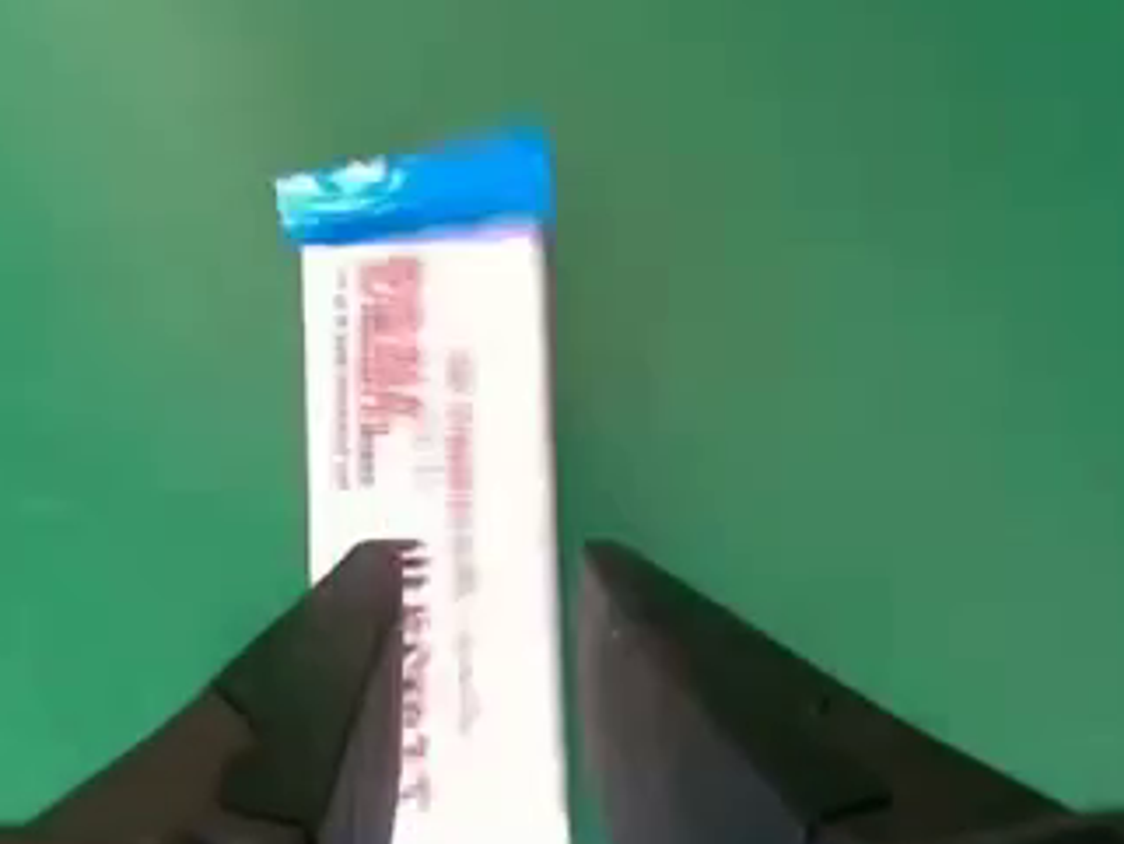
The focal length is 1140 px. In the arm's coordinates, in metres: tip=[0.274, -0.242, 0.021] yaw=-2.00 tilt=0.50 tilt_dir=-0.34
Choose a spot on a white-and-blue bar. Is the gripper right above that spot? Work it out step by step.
White-and-blue bar: at (442, 446)
Where the gripper would land: (498, 598)
Error right in the image ≈ -0.006 m
Error up in the image ≈ 0.016 m
Image right, in the arm's axes = (cos(yaw), sin(yaw)) = (cos(-2.00), sin(-2.00)) = (-0.416, -0.909)
Image up, in the arm's axes = (-sin(yaw), cos(yaw)) = (0.909, -0.416)
Move = error right * image right + error up * image up = -0.006 * (-0.416, -0.909) + 0.016 * (0.909, -0.416) = (0.017, -0.001) m
New position = tip + move = (0.274, -0.242) + (0.017, -0.001) = (0.291, -0.243) m
Length of the move = sqrt(0.017^2 + (-0.001)^2) = 0.017 m
Lined up (within 0.02 m)? 0.017 < 0.02, so yes
